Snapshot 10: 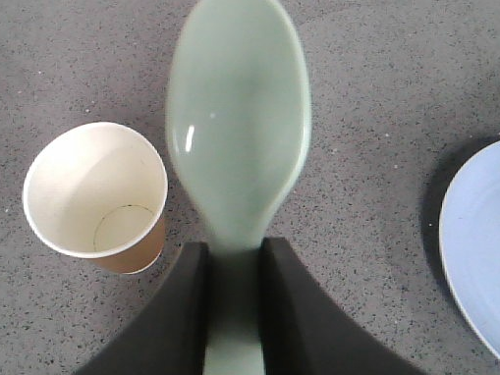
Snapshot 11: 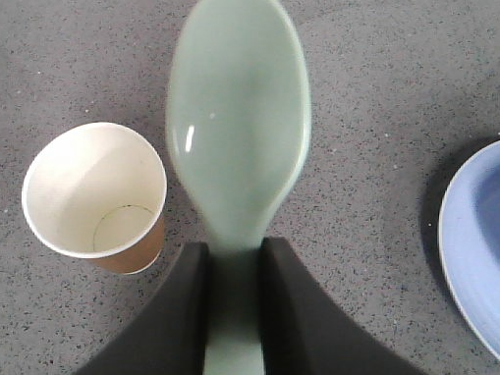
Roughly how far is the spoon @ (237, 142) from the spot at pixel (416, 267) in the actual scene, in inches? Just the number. 13.5
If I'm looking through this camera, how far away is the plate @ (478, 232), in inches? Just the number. 16.8
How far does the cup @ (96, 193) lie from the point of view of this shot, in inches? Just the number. 15.2
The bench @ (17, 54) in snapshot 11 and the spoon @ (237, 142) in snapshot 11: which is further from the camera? bench
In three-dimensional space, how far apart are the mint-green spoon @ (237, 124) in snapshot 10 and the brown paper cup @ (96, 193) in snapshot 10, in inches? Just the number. 11.5
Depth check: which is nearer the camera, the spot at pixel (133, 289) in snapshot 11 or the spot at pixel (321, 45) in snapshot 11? spot at pixel (133, 289) in snapshot 11
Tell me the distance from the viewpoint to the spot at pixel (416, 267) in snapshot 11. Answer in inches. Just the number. 16.6
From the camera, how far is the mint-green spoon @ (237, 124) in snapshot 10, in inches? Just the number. 4.7
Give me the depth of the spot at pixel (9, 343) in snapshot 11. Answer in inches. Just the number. 15.1
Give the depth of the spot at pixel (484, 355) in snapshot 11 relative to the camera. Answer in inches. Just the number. 15.7
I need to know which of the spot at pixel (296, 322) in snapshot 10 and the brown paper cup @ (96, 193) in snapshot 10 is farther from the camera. brown paper cup @ (96, 193) in snapshot 10
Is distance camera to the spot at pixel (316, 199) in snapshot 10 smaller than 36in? yes
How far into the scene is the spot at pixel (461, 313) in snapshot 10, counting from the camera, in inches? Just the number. 16.1
